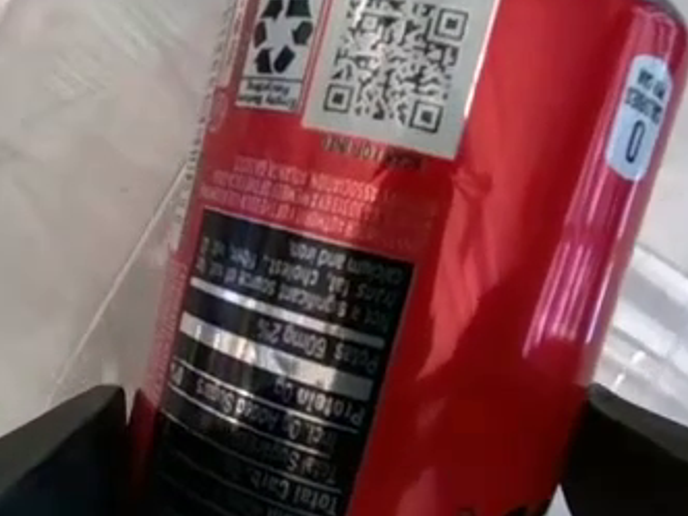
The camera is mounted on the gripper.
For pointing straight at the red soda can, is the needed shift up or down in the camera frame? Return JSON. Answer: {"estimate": "up"}
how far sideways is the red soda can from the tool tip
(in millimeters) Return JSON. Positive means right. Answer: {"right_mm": 2}
